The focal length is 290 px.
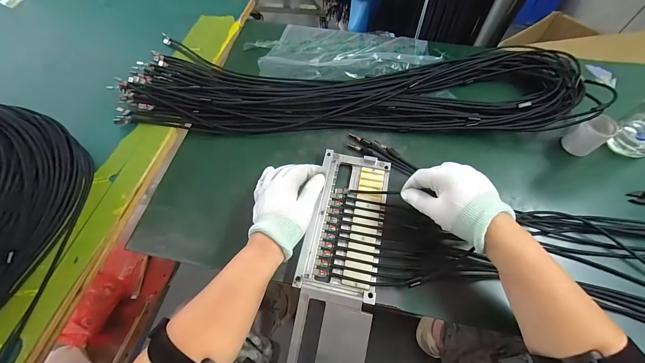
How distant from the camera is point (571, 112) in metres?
0.448

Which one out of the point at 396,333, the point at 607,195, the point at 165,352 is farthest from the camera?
the point at 396,333

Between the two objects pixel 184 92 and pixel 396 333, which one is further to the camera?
pixel 396 333

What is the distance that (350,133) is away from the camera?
466 millimetres

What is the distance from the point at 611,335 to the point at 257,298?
0.329 meters

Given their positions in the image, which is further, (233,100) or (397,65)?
(397,65)

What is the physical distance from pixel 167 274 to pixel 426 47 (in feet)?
2.517

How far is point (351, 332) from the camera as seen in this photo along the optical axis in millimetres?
329

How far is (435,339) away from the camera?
2.070ft

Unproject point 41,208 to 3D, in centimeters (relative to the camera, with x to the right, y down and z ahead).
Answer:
(-34.3, 3.3, 34.8)

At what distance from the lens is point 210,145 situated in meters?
0.455

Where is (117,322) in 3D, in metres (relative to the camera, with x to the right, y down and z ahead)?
(-0.471, 0.323, 0.657)

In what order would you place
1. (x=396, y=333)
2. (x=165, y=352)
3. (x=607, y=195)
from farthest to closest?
1. (x=396, y=333)
2. (x=607, y=195)
3. (x=165, y=352)

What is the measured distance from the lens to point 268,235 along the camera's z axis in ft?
1.035

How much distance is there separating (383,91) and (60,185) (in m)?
0.477

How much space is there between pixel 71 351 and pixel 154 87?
584 mm

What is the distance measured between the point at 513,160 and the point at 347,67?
313mm

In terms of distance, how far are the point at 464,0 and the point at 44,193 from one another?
72.3cm

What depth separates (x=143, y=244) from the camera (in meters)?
0.379

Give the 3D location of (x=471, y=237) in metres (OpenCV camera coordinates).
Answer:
(0.156, 0.059, 0.301)

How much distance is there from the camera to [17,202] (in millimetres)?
323

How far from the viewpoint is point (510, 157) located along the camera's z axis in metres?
0.442

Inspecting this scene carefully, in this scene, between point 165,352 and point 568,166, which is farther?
point 568,166
